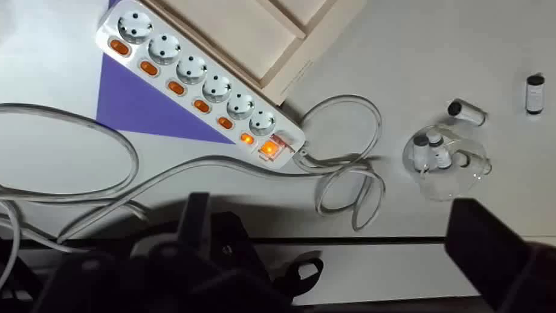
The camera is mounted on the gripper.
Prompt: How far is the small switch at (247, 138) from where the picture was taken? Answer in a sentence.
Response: The small switch at (247, 138) lies at roughly 63 centimeters from the camera.

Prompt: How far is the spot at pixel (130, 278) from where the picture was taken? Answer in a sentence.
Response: The spot at pixel (130, 278) lies at roughly 11 centimeters from the camera.

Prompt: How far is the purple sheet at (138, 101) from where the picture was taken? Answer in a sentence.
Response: The purple sheet at (138, 101) lies at roughly 59 centimeters from the camera.

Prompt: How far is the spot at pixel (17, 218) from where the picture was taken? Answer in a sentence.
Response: The spot at pixel (17, 218) lies at roughly 60 centimeters from the camera.

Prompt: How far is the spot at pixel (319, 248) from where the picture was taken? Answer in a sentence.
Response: The spot at pixel (319, 248) lies at roughly 83 centimeters from the camera.

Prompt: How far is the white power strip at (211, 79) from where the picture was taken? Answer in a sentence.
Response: The white power strip at (211, 79) lies at roughly 58 centimeters from the camera.

